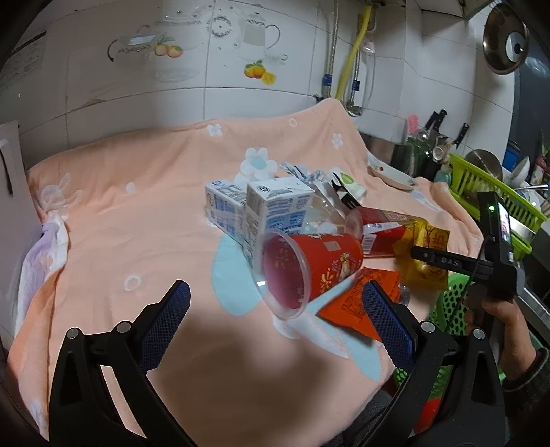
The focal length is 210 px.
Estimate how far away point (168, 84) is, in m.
0.336
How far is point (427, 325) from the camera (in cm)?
6.2
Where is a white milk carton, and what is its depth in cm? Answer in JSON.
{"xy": [279, 204], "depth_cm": 21.3}
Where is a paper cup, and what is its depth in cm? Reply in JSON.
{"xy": [283, 284], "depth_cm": 22.4}
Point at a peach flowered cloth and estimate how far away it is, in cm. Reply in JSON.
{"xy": [243, 378], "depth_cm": 14.8}
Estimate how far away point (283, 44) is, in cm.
42.6
